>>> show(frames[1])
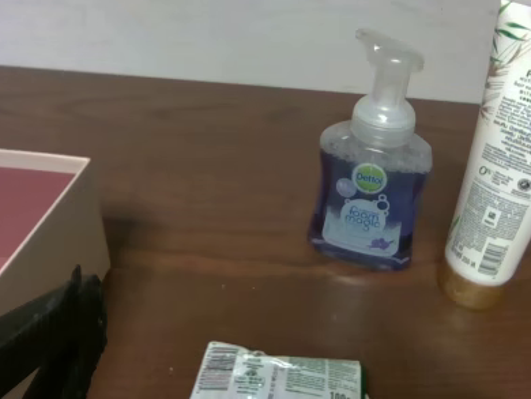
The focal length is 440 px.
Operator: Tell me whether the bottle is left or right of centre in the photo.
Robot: right
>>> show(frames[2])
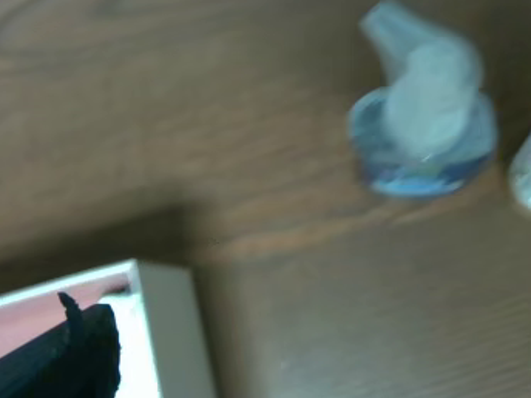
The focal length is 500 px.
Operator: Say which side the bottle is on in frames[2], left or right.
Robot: right
